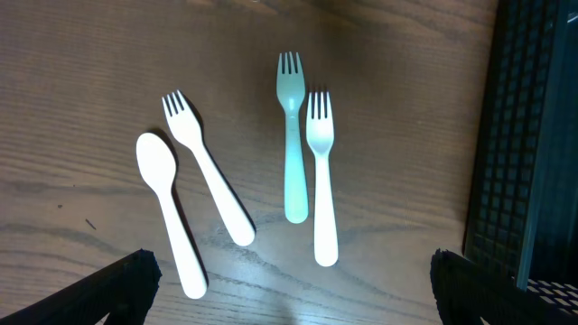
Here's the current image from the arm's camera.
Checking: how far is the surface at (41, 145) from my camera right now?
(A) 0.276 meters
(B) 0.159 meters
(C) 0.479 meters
A
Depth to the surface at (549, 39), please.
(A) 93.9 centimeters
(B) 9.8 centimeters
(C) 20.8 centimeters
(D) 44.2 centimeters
C
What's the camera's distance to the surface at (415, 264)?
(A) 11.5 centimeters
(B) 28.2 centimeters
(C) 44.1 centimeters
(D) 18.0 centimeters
B
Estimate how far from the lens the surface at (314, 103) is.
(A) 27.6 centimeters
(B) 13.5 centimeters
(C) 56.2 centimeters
A
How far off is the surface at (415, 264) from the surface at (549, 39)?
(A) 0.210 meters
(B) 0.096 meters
A
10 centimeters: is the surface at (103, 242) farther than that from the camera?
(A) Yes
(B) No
A
